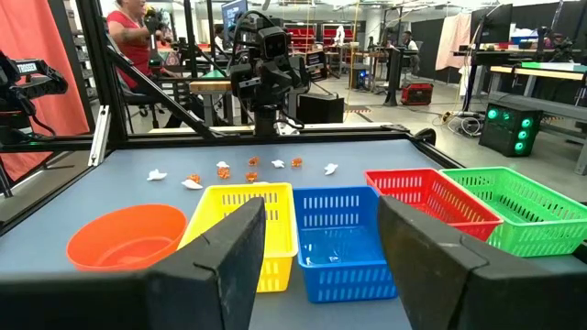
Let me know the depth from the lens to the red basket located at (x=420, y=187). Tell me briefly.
Depth: 18 in.
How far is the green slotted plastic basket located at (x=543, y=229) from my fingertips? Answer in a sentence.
The gap is 13 in.
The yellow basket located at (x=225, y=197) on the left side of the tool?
Yes.
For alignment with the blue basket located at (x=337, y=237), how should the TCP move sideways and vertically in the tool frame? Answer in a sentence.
2 in right and 6 in down should do it.
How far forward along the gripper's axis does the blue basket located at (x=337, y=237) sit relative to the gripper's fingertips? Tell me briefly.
Estimated 9 in.
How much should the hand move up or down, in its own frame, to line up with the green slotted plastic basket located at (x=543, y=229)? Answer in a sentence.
The up/down offset of the green slotted plastic basket located at (x=543, y=229) from the tool axis, in the end effector's frame, is 5 in down.
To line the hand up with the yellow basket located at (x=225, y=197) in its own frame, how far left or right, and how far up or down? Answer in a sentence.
The sideways and vertical offset from the gripper's axis to the yellow basket located at (x=225, y=197) is 4 in left and 5 in down.
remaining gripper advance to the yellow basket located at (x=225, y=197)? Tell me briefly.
Around 10 in to go.
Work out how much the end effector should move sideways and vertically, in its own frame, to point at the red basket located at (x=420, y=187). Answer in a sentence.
In the tool frame, pointing the fingers straight at the red basket located at (x=420, y=187) calls for a shift of 7 in right and 5 in down.
